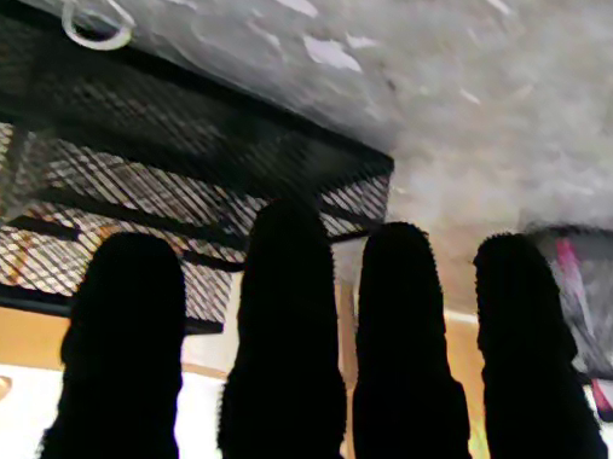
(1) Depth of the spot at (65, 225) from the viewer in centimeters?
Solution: 30.3 cm
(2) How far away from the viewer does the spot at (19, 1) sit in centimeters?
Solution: 25.3 cm
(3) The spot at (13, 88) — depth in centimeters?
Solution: 27.2 cm
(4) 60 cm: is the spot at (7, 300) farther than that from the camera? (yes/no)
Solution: No
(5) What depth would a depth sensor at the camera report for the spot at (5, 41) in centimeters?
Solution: 25.6 cm
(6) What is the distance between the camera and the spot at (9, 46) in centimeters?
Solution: 25.8 cm
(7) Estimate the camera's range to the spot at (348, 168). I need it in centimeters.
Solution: 32.9 cm
